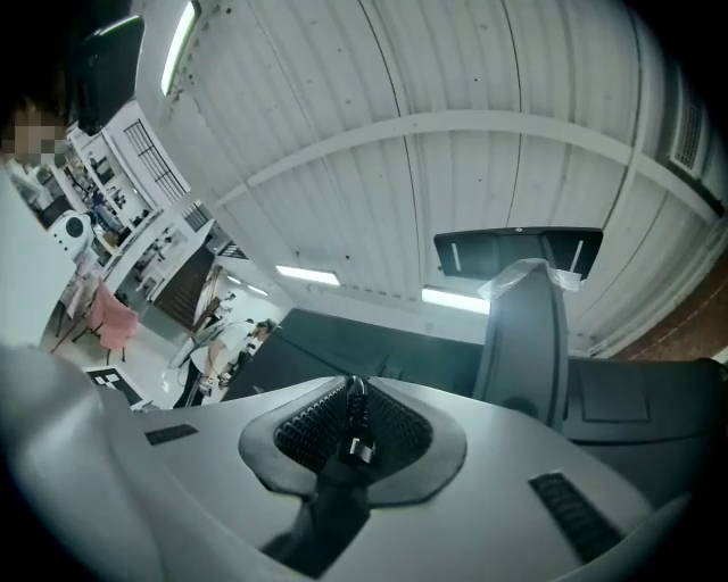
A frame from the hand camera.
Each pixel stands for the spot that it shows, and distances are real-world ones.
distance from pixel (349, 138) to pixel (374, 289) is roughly 200 centimeters
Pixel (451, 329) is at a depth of 237 centimeters.
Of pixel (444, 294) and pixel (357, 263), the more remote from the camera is pixel (357, 263).
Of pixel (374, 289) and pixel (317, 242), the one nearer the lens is pixel (317, 242).
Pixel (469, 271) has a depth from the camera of 30 centimeters.
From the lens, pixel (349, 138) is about 91 centimeters away.
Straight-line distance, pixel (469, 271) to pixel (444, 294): 122 centimeters.
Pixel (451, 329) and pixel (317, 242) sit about 230 centimeters from each other.
